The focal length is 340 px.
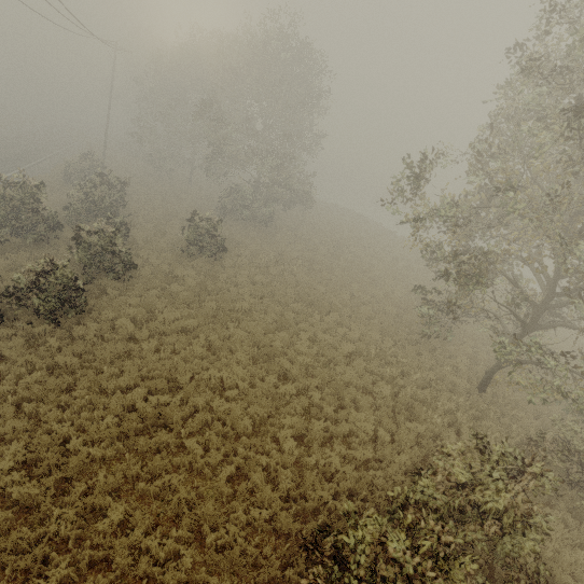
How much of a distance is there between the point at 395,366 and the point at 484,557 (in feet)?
24.1

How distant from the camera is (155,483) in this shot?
7451 mm

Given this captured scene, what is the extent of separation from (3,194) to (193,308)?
33.6ft

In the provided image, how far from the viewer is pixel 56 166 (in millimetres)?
33981

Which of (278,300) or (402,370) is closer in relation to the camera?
(402,370)

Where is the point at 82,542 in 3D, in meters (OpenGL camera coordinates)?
(-4.13, -4.95, -6.45)

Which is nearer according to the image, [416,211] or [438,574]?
[438,574]

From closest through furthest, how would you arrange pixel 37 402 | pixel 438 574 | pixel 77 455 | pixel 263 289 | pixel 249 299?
1. pixel 438 574
2. pixel 77 455
3. pixel 37 402
4. pixel 249 299
5. pixel 263 289

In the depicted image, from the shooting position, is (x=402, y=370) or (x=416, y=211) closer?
(x=416, y=211)

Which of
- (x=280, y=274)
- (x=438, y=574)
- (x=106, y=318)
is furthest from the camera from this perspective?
(x=280, y=274)

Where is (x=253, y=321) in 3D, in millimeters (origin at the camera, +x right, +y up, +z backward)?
(-1766, -1400, -15850)

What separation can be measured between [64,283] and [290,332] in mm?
8819

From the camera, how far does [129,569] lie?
634cm

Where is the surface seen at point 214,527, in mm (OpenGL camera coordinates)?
(-1719, -5272, -7396)

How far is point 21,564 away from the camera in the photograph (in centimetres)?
557

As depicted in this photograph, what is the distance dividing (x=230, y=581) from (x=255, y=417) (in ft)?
13.9

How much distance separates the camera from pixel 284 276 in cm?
2094

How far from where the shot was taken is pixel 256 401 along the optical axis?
35.6ft

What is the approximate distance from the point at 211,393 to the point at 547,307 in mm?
12253

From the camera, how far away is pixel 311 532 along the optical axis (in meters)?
7.78

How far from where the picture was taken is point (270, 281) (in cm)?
1913
